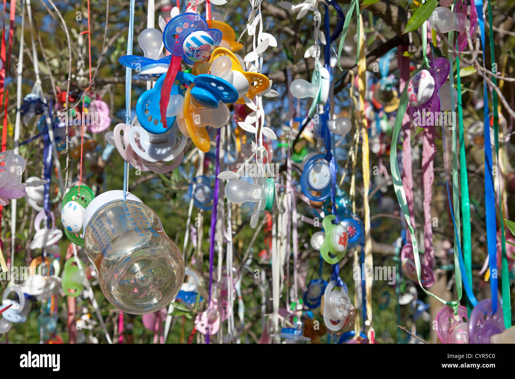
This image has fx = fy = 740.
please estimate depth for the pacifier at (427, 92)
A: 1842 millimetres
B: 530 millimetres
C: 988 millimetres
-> B
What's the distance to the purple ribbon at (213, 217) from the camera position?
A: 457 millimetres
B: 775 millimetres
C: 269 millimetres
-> B
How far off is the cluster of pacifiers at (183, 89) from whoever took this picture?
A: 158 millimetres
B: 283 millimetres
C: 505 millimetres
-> C
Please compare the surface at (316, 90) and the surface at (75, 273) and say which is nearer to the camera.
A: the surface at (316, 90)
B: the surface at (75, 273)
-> A
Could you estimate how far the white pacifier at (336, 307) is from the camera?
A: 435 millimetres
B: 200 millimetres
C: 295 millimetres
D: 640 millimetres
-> D
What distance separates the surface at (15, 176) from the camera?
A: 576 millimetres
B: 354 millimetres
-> A
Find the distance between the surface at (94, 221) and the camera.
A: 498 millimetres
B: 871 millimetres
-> A
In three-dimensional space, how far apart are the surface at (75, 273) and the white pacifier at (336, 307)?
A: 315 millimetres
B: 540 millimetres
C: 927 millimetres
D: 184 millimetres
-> A
